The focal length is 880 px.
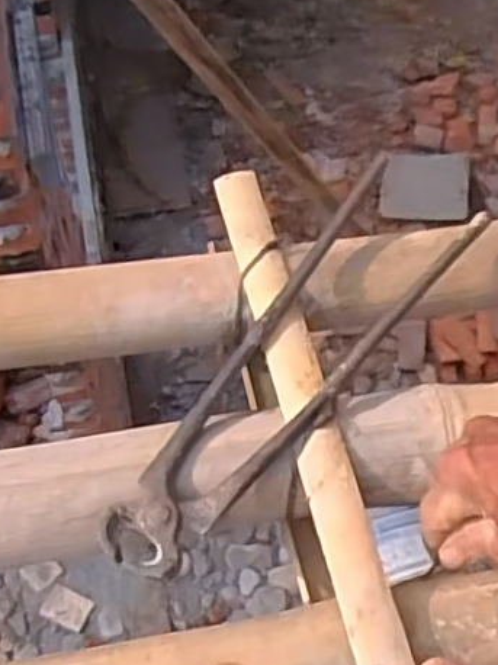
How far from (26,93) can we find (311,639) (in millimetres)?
1072

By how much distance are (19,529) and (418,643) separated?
224 mm

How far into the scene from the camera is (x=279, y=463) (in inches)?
19.36

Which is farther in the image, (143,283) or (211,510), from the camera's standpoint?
(143,283)

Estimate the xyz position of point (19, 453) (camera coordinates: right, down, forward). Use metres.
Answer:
(-0.132, 0.070, 0.507)

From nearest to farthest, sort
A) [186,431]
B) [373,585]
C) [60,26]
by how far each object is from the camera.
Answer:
[373,585], [186,431], [60,26]

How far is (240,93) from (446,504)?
213.9 cm

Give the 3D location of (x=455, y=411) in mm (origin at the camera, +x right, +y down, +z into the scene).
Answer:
(121, 47, 517)

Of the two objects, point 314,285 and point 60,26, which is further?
point 60,26

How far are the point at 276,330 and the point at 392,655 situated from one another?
197 mm

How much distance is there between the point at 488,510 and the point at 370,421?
91 mm

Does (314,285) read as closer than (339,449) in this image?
No

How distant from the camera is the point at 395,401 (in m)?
0.524

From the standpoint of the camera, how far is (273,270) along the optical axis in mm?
565

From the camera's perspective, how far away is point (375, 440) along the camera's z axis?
0.509m

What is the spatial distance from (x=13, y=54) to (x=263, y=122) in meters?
1.274

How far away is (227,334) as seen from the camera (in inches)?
22.79

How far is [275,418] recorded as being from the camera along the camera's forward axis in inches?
20.41

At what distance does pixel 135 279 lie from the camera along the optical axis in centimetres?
56.9

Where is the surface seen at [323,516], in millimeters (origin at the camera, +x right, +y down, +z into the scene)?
(40, 98, 469)

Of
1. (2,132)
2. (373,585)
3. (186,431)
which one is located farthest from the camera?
(2,132)

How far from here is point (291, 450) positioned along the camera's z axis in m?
0.495

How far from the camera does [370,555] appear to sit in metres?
0.457
